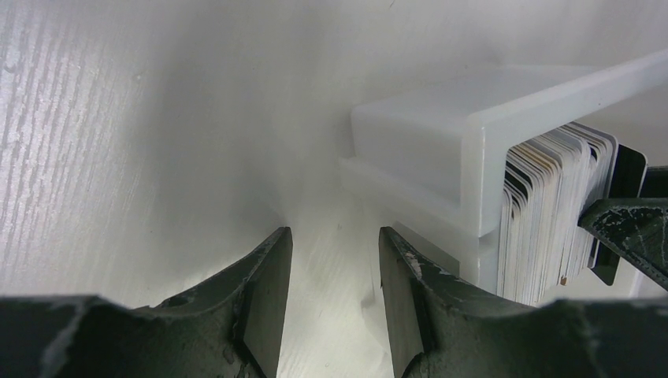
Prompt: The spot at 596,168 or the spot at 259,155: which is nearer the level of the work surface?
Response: spot at 259,155

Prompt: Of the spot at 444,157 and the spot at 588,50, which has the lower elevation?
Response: spot at 588,50

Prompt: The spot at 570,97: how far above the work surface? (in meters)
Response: 0.078

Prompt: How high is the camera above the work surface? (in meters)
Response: 0.127

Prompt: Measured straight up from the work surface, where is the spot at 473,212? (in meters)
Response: 0.076

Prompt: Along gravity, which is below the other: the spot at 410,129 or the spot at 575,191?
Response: spot at 410,129

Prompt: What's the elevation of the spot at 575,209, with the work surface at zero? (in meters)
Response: 0.080

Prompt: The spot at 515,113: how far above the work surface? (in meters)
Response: 0.078

